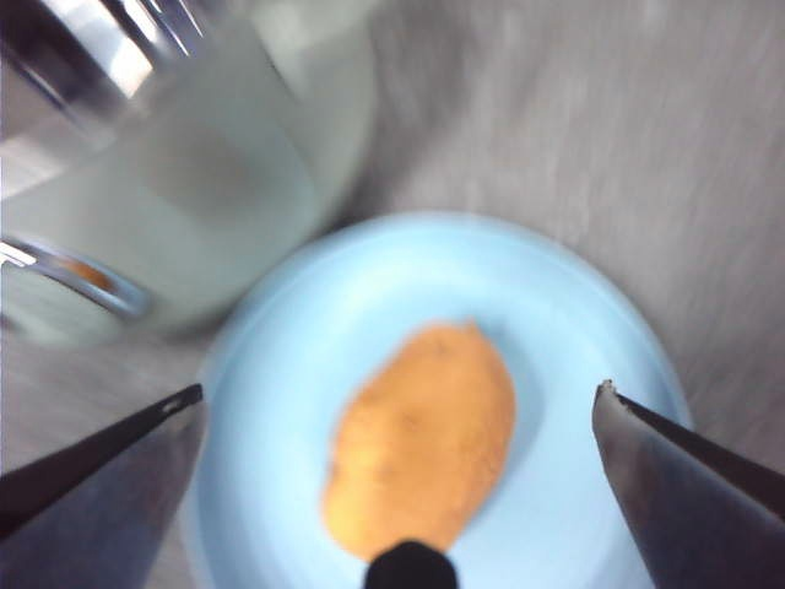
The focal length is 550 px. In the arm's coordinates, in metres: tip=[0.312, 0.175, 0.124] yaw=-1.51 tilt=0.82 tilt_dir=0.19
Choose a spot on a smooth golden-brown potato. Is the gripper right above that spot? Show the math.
Smooth golden-brown potato: pixel (426, 430)
Going straight down, the gripper lands at: (424, 443)
Error right in the image ≈ 0.001 m
Error up in the image ≈ 0.004 m
Image right, in the arm's axes = (cos(yaw), sin(yaw)) = (cos(-1.51), sin(-1.51)) = (0.061, -0.998)
Image up, in the arm's axes = (-sin(yaw), cos(yaw)) = (0.998, 0.061)
Move = error right × image right + error up × image up = 0.001 × (0.061, -0.998) + 0.004 × (0.998, 0.061) = (0.004, -0.001) m
New position = tip + move = (0.312, 0.175) + (0.004, -0.001) = (0.316, 0.174) m
Length of the move = √(0.004² + (-0.001)²) = 0.004 m
Lined up (within 0.02 m)? 0.004 < 0.02, so yes
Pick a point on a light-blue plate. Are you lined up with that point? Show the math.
Light-blue plate: pixel (336, 309)
Going straight down, the gripper lands at: (424, 443)
Error right in the image ≈ -0.045 m
Error up in the image ≈ 0.071 m
Image right, in the arm's axes = (cos(yaw), sin(yaw)) = (cos(-1.51), sin(-1.51)) = (0.061, -0.998)
Image up, in the arm's axes = (-sin(yaw), cos(yaw)) = (0.998, 0.061)
Move = error right × image right + error up × image up = -0.045 × (0.061, -0.998) + 0.071 × (0.998, 0.061) = (0.068, 0.049) m
New position = tip + move = (0.312, 0.175) + (0.068, 0.049) = (0.380, 0.224) m
Length of the move = √(0.068² + 0.049²) = 0.084 m
Lined up (within 0.02 m)? 0.084 ≥ 0.02, so no
